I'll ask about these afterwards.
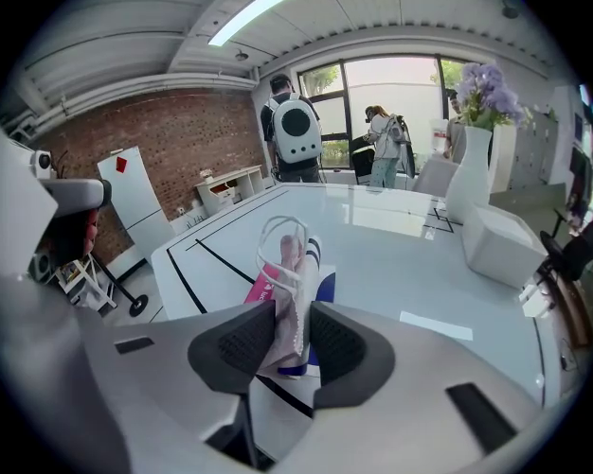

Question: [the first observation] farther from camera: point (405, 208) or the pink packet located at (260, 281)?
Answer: point (405, 208)

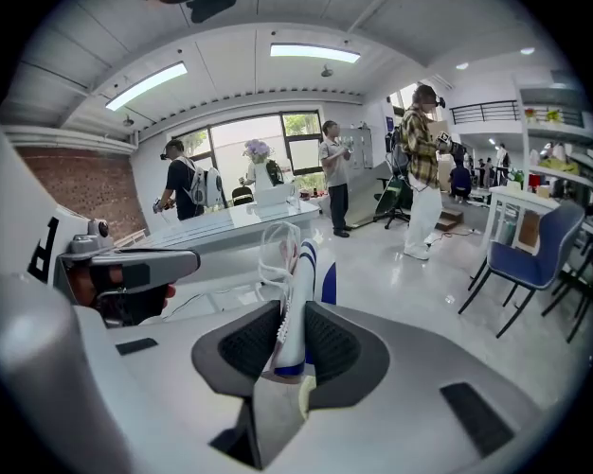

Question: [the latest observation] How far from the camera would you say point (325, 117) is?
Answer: 2718mm

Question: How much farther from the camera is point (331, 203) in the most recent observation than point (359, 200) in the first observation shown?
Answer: 1585mm

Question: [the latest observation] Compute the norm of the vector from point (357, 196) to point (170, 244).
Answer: 2998mm

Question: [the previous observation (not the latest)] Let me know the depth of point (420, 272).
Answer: 159mm

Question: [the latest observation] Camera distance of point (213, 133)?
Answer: 2560mm

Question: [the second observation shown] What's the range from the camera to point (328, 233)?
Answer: 2259mm

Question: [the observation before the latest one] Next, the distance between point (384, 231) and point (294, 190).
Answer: 372mm

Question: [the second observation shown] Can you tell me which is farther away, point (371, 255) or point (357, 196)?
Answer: point (357, 196)

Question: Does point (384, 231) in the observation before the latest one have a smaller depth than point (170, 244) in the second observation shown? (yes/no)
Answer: yes

